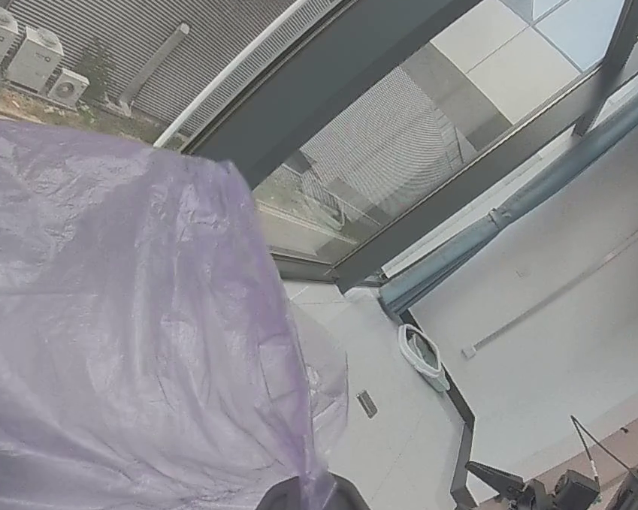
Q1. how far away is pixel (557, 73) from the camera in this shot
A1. ~1.57 metres

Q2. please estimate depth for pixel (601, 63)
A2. ~1.57 metres

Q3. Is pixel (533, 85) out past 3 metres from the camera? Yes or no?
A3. no

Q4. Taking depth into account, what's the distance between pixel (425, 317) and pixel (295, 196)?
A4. ~1.93 metres

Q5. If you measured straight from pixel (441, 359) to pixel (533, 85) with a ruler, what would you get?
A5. ~2.02 metres

